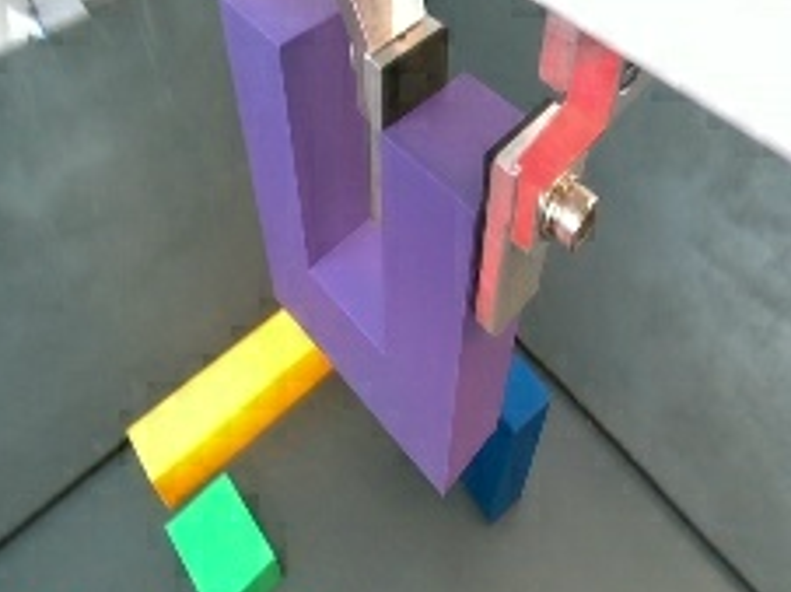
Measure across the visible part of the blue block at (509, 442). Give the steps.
Real size ≈ 9.6 cm
Edges: (481, 509), (538, 377)
Size in the image = √((538 - 481)² + (509 - 377)²) = 144 px
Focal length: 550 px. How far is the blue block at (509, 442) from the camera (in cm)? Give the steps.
Depth = focal length · real size / size in the image = 550 · 9.6 / 144 = 36.7 cm
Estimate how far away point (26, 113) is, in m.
0.355
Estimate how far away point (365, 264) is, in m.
0.214
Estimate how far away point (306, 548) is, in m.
0.383
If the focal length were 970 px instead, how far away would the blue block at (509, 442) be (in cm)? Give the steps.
Depth = focal length · real size / size in the image = 970 · 9.6 / 144 = 64.7 cm
